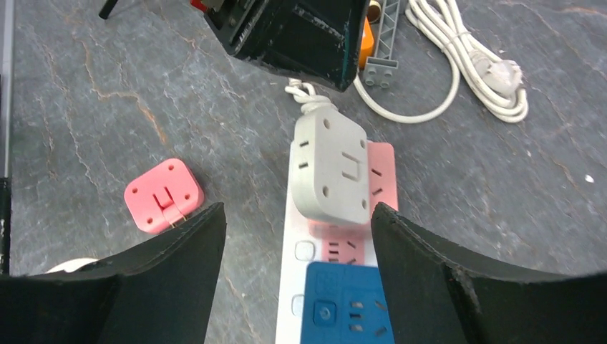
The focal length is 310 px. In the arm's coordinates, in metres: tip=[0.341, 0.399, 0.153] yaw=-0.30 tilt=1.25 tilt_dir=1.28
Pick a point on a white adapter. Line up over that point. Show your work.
White adapter: at (327, 168)
Going straight down, the gripper lands at: (300, 215)
Offset right in the picture: about 0.015 m
Offset up in the picture: about 0.025 m
Picture right, in the arm's axes = (cos(yaw), sin(yaw)) = (cos(-0.30), sin(-0.30)) = (0.955, -0.296)
Picture up, in the arm's axes = (-sin(yaw), cos(yaw)) = (0.296, 0.955)
Move = offset right * picture right + offset up * picture up = 0.015 * (0.955, -0.296) + 0.025 * (0.296, 0.955) = (0.022, 0.019) m
Target = tip + move = (0.341, 0.399) + (0.022, 0.019) = (0.363, 0.418) m
Length of the move = sqrt(0.022^2 + 0.019^2) = 0.029 m
Lined up before moving (within 0.02 m)? 0.029 >= 0.02, so no
